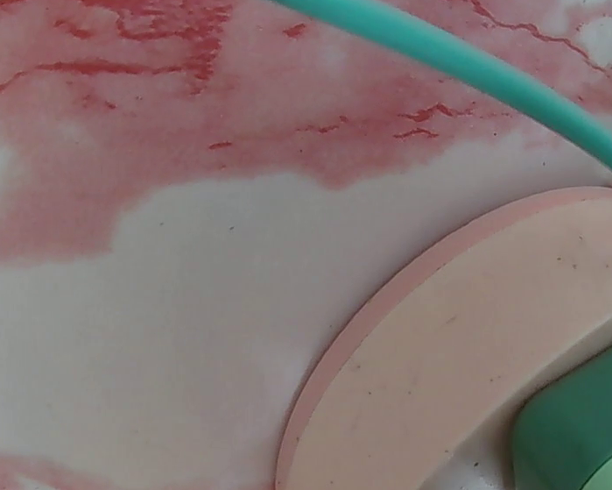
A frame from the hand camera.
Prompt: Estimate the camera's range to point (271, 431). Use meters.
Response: 0.088 meters

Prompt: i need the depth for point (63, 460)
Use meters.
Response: 0.074 meters

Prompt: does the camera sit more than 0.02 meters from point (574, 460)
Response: yep

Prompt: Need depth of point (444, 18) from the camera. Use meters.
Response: 0.069 meters

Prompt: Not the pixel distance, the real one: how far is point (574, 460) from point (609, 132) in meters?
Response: 0.053 meters

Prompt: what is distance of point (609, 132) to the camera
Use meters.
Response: 0.082 meters

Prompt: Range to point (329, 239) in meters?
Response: 0.077 meters

